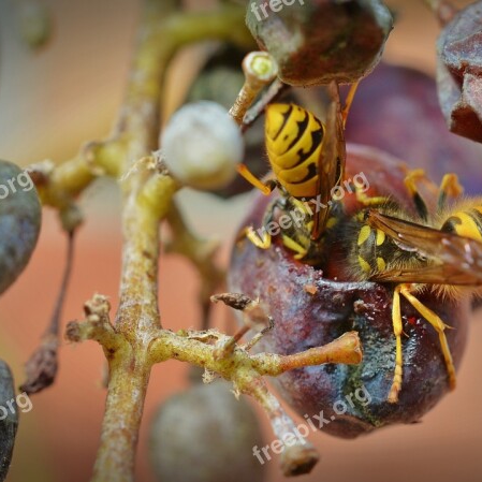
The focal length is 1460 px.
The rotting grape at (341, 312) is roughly 1.6 centimetres across.
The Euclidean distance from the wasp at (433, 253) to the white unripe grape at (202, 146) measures 2.5 centimetres.
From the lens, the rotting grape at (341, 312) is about 10.8 centimetres away.
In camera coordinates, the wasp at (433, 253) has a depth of 10.6 centimetres.
